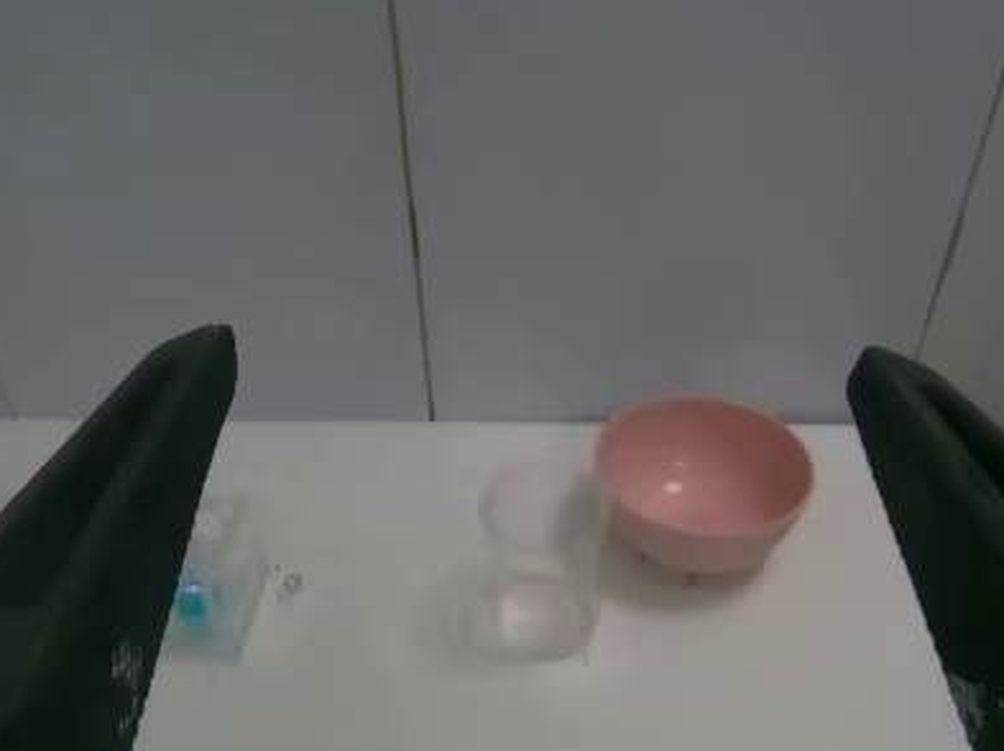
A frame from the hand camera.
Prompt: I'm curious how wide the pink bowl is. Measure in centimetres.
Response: I'd put it at 13.9 cm.

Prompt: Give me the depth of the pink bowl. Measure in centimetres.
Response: I'd estimate 62.1 cm.

